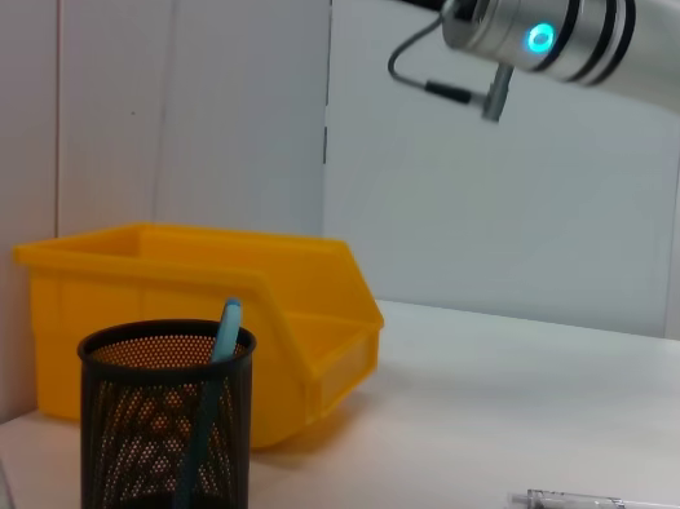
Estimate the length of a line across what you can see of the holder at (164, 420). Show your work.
Actual size ~ 7.4 cm
Opposite edges: (82, 414), (250, 414)
Size in the image = 250 - 82 = 168 px
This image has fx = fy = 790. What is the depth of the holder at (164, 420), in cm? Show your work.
Depth = focal length * actual size / size in the image = 790 * 7.4 / 168 = 34.8 cm
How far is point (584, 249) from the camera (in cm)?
86.3
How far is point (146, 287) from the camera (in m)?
0.502
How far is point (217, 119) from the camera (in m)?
0.738
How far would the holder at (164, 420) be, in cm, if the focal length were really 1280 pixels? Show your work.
Depth = focal length * actual size / size in the image = 1280 * 7.4 / 168 = 56.4 cm
